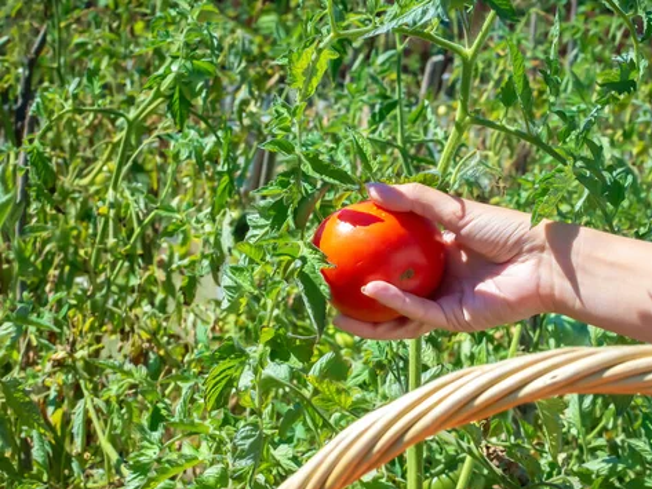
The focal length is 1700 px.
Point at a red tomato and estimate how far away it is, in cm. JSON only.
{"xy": [378, 256], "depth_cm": 107.7}
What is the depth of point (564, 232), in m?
1.16
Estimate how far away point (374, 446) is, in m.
0.95
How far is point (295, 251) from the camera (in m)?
1.01
